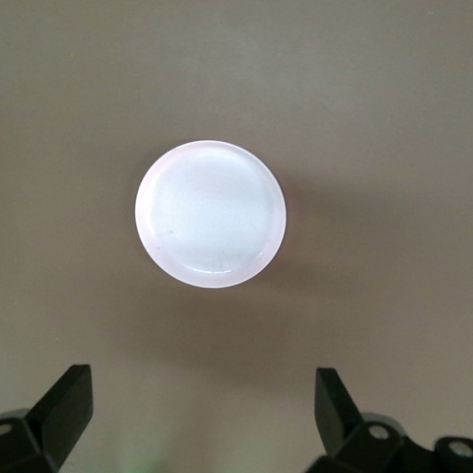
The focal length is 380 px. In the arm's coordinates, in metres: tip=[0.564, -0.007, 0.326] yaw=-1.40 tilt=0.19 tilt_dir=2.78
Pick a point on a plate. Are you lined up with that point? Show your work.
Plate: pixel (211, 211)
Where the gripper would land: (245, 214)
Gap right in the image ≈ -0.043 m
Gap up in the image ≈ 0.003 m
Image right, in the arm's axes = (cos(yaw), sin(yaw)) = (cos(-1.40), sin(-1.40)) = (0.170, -0.985)
Image up, in the arm's axes = (-sin(yaw), cos(yaw)) = (0.985, 0.170)
Move = gap right × image right + gap up × image up = -0.043 × (0.170, -0.985) + 0.003 × (0.985, 0.170) = (-0.004, 0.043) m
New position = tip + move = (0.564, -0.007) + (-0.004, 0.043) = (0.560, 0.036) m
Distance to move = √((-0.004)² + 0.043²) = 0.043 m
Lined up (within 0.02 m)? 0.043 ≥ 0.02, so no
